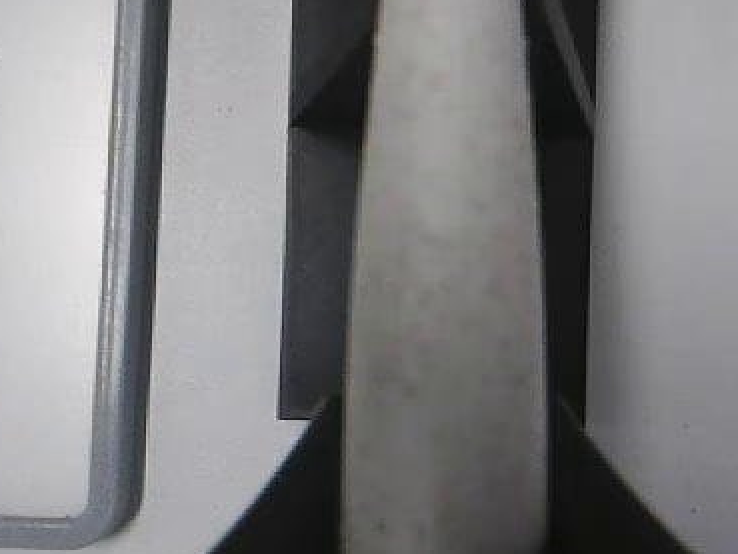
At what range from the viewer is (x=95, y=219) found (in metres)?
0.250

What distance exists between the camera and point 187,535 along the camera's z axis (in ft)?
0.838

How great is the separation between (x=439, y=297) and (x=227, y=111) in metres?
0.183

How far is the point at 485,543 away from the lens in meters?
0.081

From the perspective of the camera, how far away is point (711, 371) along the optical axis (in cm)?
25.0

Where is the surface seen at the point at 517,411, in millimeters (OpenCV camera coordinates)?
(13, 11, 83)

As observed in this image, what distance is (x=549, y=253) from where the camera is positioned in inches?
9.69

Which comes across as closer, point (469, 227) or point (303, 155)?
point (469, 227)

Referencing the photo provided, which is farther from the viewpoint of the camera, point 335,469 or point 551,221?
point 551,221

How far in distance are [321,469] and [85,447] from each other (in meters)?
0.166

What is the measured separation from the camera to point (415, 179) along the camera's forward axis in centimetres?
8.4

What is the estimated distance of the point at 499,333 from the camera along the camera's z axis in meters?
0.082

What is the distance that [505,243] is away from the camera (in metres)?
0.083

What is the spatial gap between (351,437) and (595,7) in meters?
0.190

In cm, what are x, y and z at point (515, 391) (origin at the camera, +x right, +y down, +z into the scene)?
(1.2, 1.0, 8.2)

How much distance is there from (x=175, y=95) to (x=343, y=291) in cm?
6.5

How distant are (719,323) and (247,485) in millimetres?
129

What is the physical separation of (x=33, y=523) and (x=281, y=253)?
89mm

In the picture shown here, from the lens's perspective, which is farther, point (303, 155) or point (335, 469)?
point (303, 155)

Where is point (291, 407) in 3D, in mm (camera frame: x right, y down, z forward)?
(-20, 33, 252)

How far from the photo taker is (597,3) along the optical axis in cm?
24.8
